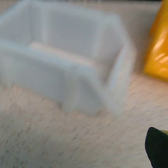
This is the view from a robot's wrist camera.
What's the along-axis gap between the gripper tips and the white plastic bin located at (57, 60) in cm? No need to be exact. Leave out the unit.
Answer:
10
